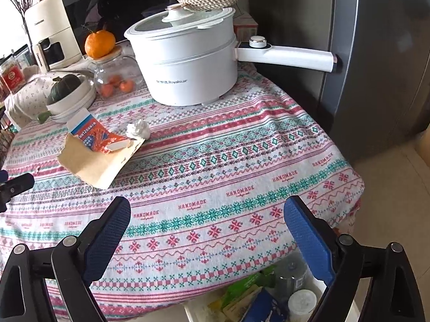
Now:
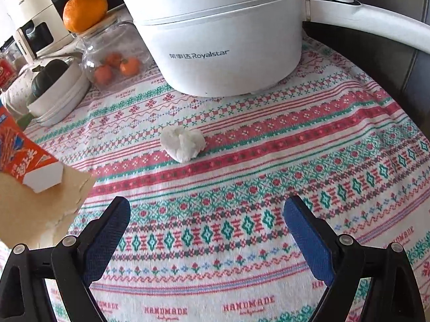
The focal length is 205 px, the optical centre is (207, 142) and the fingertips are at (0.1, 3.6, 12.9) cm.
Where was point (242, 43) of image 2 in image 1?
[194, 76]
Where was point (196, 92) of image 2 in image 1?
[169, 103]
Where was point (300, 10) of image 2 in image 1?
[231, 55]
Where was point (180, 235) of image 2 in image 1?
[157, 173]
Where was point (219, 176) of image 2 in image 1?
[179, 145]
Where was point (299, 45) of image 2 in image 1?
[233, 76]
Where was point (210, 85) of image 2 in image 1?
[178, 99]
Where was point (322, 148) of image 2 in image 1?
[237, 131]
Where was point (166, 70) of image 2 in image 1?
[153, 90]
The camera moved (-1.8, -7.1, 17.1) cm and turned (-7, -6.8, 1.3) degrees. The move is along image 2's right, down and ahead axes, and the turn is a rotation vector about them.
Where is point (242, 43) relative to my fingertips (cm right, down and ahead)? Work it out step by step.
In image 1: (194, 76)
Lens distortion: too large to triangulate
Depth by eye ≈ 17.7 cm
Right of the camera ≈ 3.3 cm
Down from the camera ≈ -9.4 cm
Offset = (right, down, depth) − fingertips = (3.3, -9.4, 17.7) − (0.1, 3.6, 12.9) = (3.2, -13.0, 4.8) cm
Would the fingertips close on that exact spot? no
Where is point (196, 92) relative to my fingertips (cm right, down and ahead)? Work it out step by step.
In image 1: (169, 103)
Lens distortion: too large to triangulate
Depth by eye ≈ 24.2 cm
Right of the camera = (x − centre x) × depth / focal length = (196 − 207) × 24.2 / 205 = -1.3 cm
Down from the camera = (y − centre y) × depth / focal length = (92 − 142) × 24.2 / 205 = -5.9 cm
Offset = (right, down, depth) − fingertips = (-1.3, -5.9, 24.2) − (0.1, 3.6, 12.9) = (-1.4, -9.5, 11.3) cm
Would the fingertips close on that exact spot? no
